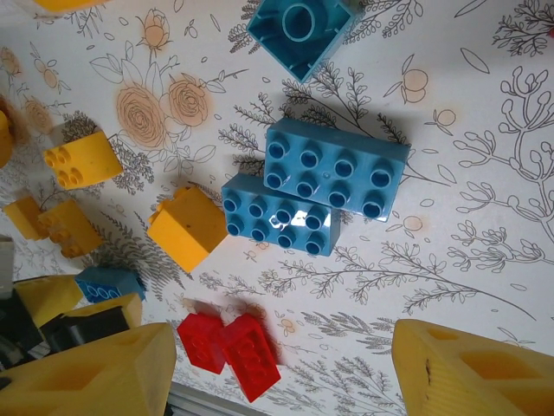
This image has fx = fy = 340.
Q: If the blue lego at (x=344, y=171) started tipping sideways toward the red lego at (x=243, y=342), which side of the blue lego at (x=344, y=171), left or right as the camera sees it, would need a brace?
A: left
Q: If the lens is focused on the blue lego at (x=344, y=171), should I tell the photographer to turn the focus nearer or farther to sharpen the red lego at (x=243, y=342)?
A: farther
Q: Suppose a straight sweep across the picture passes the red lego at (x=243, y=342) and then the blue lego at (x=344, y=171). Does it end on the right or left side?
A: right
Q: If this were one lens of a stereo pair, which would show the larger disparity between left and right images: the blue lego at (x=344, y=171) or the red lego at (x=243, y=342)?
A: the blue lego
